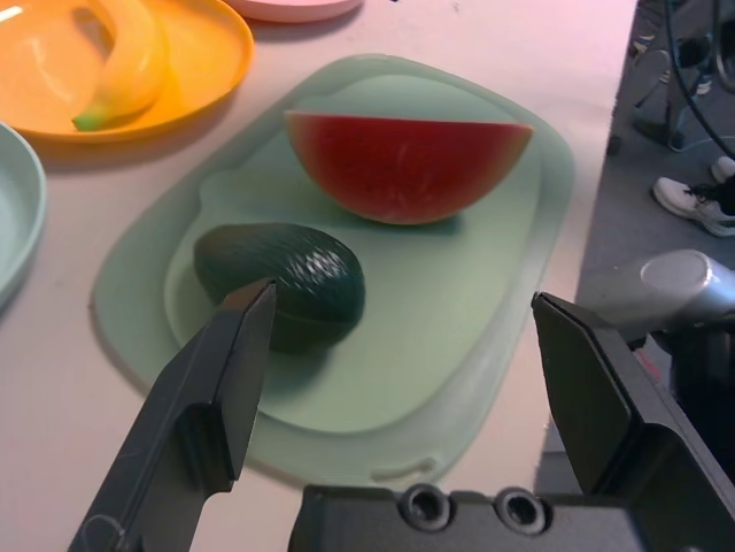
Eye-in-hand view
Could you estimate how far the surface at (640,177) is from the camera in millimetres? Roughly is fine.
1532

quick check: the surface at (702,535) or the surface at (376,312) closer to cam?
surface at (702,535)

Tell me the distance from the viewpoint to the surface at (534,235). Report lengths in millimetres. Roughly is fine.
298

